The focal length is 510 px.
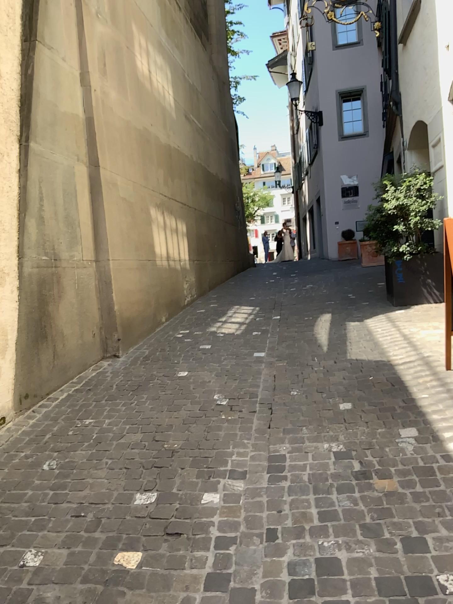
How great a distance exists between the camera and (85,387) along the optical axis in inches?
164

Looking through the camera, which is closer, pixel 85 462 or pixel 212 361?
pixel 85 462

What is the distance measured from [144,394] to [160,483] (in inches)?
53.0

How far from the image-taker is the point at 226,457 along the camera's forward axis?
2.85 m

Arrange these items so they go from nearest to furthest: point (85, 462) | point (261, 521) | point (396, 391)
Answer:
point (261, 521) < point (85, 462) < point (396, 391)

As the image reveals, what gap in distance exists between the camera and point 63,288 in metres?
4.32

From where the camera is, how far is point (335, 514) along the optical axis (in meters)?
2.24

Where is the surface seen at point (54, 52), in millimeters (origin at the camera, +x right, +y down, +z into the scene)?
(-1495, -2144, 4375)

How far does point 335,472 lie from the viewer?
8.46 feet

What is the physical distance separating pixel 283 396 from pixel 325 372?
22.6 inches

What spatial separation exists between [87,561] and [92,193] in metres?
3.57

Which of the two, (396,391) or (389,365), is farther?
(389,365)

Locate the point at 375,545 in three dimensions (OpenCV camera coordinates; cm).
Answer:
(59, 98, 203)

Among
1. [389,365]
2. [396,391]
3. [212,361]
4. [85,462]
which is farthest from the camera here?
[212,361]

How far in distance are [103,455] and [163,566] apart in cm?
105

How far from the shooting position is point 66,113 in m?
4.51

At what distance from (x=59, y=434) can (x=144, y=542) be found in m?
1.34

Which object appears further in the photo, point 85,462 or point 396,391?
point 396,391

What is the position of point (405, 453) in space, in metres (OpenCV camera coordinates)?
(0.94, 0.80, 2.67)

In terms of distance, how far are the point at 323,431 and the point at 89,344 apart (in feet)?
8.37

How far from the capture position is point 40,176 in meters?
4.03

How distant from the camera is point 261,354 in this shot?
15.7 feet

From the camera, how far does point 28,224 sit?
3832mm
